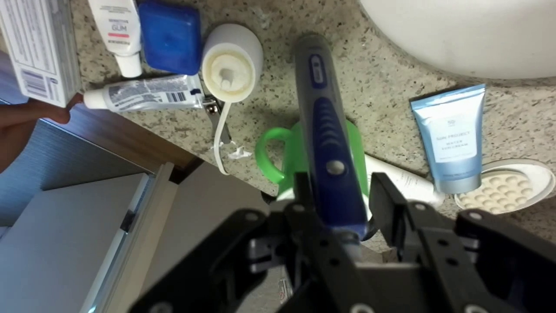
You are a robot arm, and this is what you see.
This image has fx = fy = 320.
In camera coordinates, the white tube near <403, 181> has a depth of 33 cm.
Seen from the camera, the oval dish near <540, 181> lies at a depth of 33 cm.
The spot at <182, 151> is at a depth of 181 cm.
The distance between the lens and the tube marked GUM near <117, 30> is 23 cm.
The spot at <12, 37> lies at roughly 22 cm from the camera.
